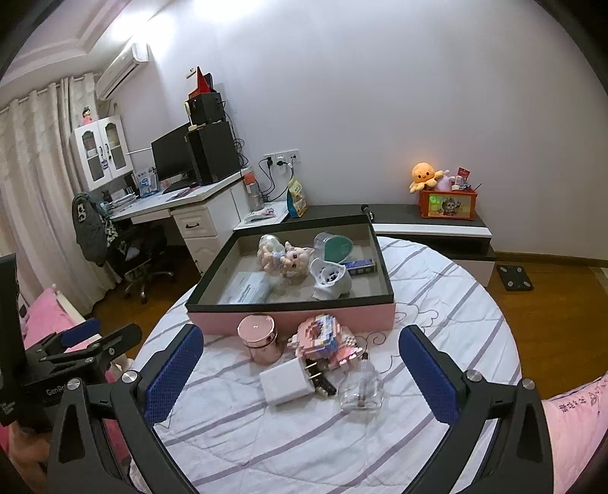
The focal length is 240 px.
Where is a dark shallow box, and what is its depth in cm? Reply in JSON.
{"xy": [368, 309], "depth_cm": 26.0}
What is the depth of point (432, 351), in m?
0.08
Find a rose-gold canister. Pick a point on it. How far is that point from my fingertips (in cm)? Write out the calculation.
Where the fingertips would meet: at (301, 325), depth ≈ 12.9 cm
Rose-gold canister: at (256, 330), depth ≈ 25.9 cm
Forward = object depth − fingertip depth = 25.9 − 12.9 = 13.0 cm
Right of the fingertips ≈ -5.0 cm
Down from the fingertips ≈ 4.3 cm
Distance = √(forward² + right² + down²) = √(13.0² + (-5.0)² + 4.3²) = 14.6 cm
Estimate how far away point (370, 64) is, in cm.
92.2
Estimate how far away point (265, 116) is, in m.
1.30
